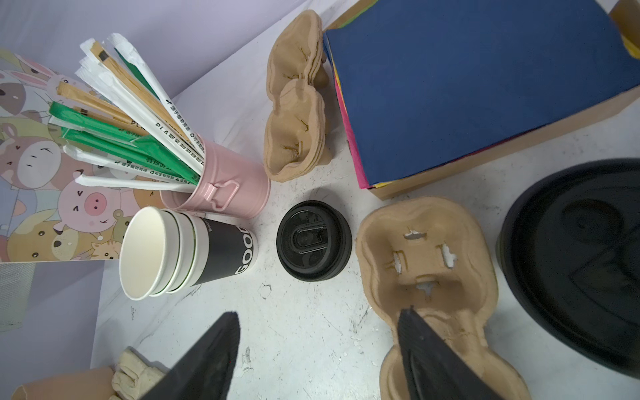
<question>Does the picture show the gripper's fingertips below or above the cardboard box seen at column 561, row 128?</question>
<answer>below</answer>
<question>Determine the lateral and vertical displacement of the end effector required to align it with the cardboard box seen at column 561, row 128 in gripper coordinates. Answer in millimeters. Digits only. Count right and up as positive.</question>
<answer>(197, 52)</answer>
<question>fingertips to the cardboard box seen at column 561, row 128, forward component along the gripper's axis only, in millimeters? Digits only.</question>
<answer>124</answer>
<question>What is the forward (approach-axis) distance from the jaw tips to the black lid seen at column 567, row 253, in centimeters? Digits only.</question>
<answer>1.8</answer>
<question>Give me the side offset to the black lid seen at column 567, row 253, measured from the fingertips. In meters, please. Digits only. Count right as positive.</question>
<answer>0.113</answer>
